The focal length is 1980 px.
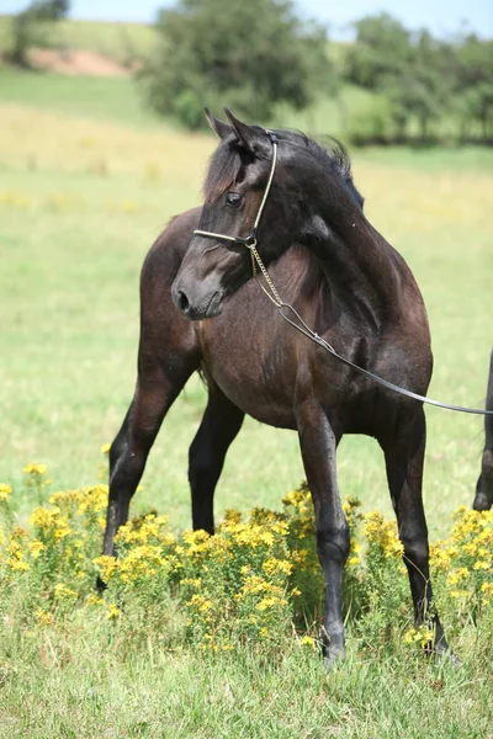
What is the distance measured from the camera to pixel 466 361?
2655 cm

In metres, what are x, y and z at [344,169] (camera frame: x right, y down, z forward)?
(0.48, -0.98, 9.70)

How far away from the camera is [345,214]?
9195 millimetres

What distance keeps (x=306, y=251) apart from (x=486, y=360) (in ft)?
55.5

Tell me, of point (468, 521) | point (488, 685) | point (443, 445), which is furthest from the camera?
point (443, 445)

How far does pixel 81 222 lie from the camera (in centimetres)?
5037

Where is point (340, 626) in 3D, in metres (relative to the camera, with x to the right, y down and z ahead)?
(0.43, 1.18, 9.05)

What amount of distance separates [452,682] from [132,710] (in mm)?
1441

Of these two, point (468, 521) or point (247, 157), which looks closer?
point (247, 157)

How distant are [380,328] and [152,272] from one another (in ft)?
11.2

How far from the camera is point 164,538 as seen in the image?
10.9 metres

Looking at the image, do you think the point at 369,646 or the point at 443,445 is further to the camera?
the point at 443,445

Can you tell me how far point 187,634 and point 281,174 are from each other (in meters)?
2.63

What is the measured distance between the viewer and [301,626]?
34.0 ft

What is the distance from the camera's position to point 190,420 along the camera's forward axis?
71.1 feet

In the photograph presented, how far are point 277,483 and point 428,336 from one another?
21.6 ft

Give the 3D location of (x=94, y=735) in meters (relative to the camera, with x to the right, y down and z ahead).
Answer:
(-0.61, 1.48, 7.98)

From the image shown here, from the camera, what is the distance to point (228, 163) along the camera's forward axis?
8.77 metres

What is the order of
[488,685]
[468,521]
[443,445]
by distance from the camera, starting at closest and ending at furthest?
[488,685]
[468,521]
[443,445]

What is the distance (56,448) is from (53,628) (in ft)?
29.5

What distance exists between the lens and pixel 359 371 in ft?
29.9

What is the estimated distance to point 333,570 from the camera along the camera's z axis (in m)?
9.23

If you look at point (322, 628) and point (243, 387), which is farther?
point (243, 387)
